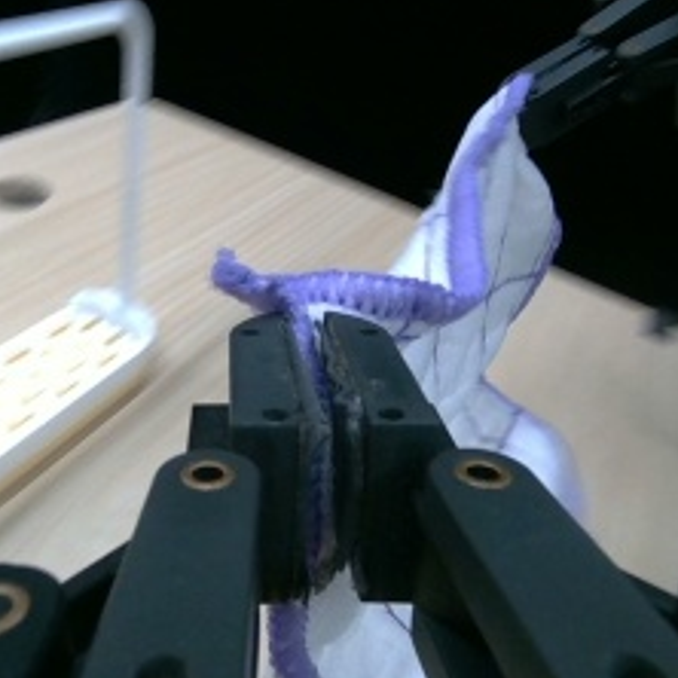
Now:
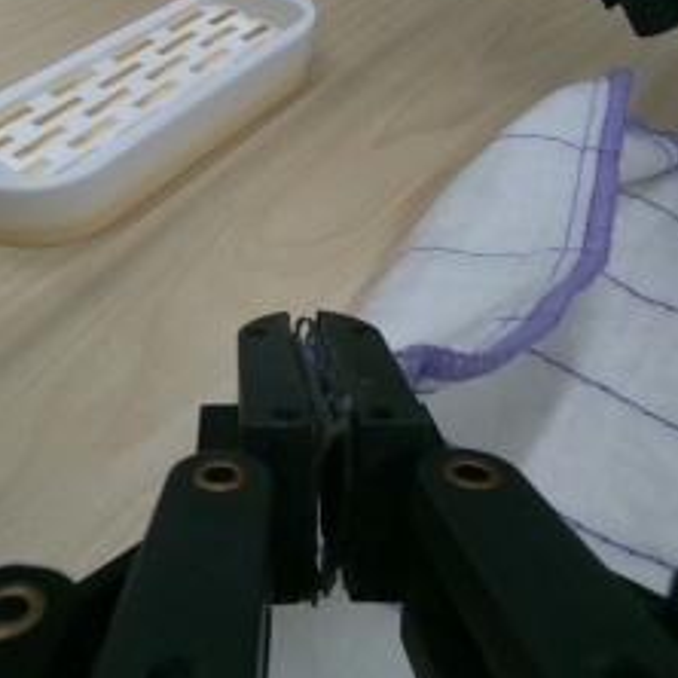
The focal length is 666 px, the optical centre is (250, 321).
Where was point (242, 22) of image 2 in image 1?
[105, 330]
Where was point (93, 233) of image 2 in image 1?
out of view
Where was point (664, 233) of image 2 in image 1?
hidden
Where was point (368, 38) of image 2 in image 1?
[199, 335]
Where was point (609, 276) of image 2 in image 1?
hidden
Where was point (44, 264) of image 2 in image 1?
out of view
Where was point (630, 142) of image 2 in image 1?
hidden
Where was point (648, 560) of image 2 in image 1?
out of view
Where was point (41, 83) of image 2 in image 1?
out of view
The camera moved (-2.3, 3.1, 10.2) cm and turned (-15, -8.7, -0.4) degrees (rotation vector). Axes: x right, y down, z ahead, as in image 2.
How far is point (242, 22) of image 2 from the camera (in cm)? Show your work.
Match in image 1: (105, 330)
Lens distortion: small
With the camera's turn undone = (105, 330) rotated by (15, 8.7, 0.4) degrees = (207, 153)
Parallax in y = 153 − 22 = 131 px
Pixels from centre = 153 − 321 = -168 px
Depth = (focal length × move down − pixels from centre × move ahead) ÷ parallax = (666 × 3.1 − (-168) × 10.2) ÷ 131 = (2064.6 − (-1713.6)) ÷ 131 = 3778.2 ÷ 131 = 28.8 cm
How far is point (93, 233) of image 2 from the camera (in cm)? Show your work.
Match in image 1: out of view, so can't triangulate
Depth ≈ 21.8 cm
